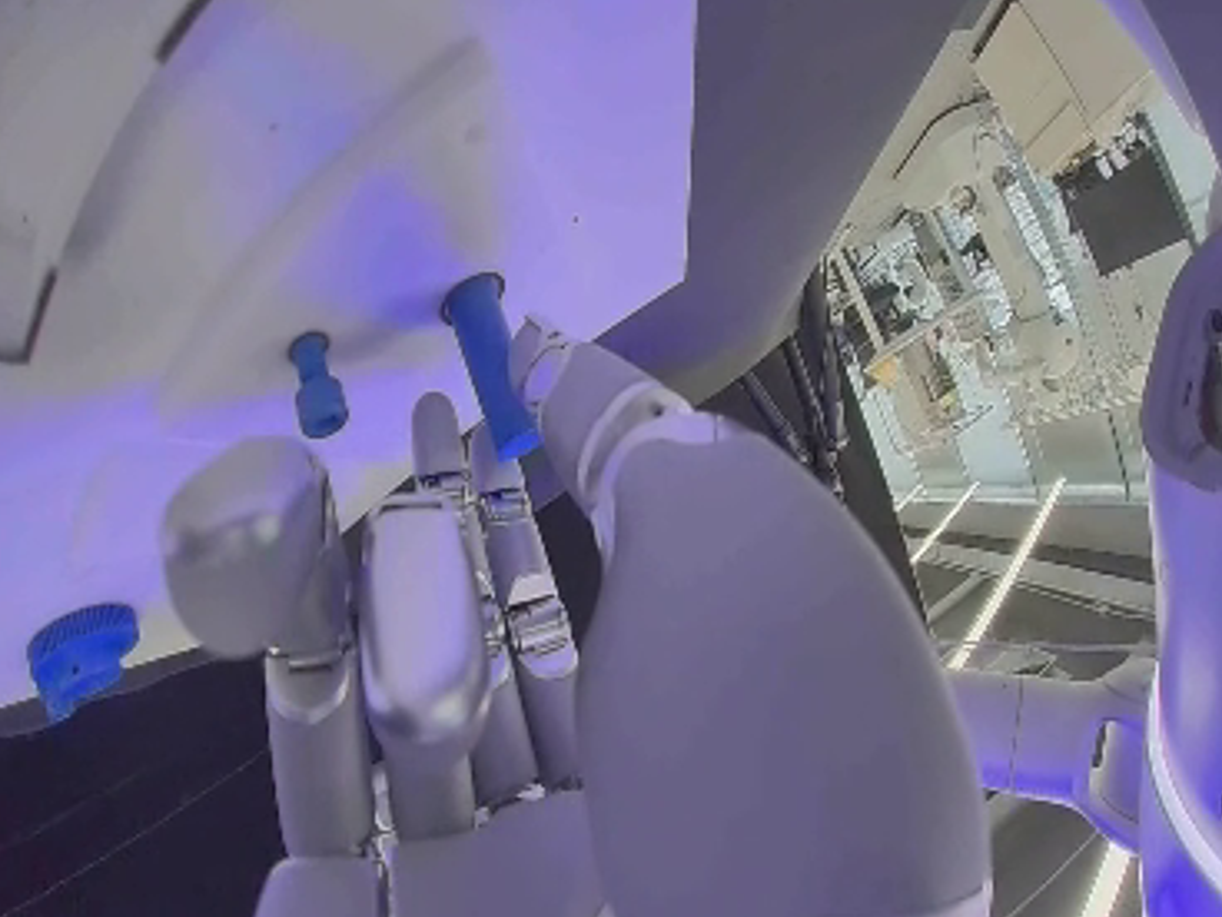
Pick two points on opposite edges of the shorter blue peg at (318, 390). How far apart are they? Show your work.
Actual size ≈ 2.3 cm
Opposite edges: (310, 332), (326, 437)
Apparent size = sqrt((326 - 310)^2 + (437 - 332)^2) = 106 px
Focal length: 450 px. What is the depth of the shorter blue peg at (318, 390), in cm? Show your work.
Depth = focal length * actual size / apparent size = 450 * 2.3 / 106 = 9.8 cm
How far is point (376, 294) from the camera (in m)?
0.10
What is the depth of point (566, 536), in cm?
61.7
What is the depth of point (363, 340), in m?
0.11
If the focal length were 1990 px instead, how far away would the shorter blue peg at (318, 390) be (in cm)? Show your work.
Depth = focal length * actual size / apparent size = 1990 * 2.3 / 106 = 43.2 cm
